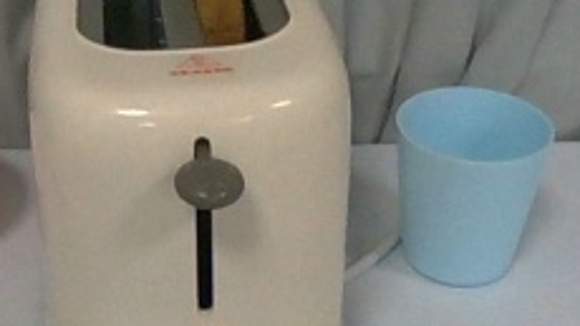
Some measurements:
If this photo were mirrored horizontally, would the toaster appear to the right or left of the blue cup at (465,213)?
right
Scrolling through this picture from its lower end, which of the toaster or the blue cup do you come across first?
the blue cup
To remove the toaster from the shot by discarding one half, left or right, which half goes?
left
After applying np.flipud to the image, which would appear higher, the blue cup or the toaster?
the blue cup
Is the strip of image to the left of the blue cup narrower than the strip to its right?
no
